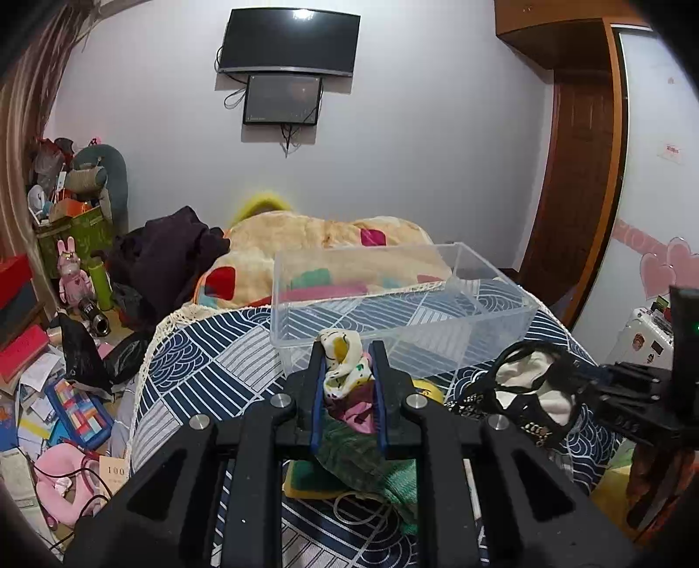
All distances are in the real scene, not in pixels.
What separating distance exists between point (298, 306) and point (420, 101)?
1607mm

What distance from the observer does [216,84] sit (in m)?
1.025

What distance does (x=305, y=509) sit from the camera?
0.136 meters

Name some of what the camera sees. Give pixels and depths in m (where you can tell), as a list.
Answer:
- bed (209,372): 0.236 m
- clear bin (393,315)
- wall-mounted TV (288,40)
- wooden door (576,174)

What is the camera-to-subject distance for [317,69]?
1082 millimetres

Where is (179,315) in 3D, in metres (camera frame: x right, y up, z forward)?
(-0.240, -0.045, 0.322)

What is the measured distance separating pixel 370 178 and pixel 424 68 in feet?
2.757

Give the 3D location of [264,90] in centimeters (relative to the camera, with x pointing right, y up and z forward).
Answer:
(-43.9, 99.1, 107.0)

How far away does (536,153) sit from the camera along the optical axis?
1710 mm

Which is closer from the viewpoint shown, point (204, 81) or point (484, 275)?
point (484, 275)

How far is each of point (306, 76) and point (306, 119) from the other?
253 mm

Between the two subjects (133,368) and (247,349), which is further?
(133,368)

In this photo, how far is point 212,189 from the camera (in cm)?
131.8

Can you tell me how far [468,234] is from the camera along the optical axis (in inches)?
75.69

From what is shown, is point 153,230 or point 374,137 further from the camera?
point 374,137

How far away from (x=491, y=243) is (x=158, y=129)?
2537 millimetres

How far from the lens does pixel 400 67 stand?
3.955ft

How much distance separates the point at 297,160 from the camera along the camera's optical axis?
1.376 metres
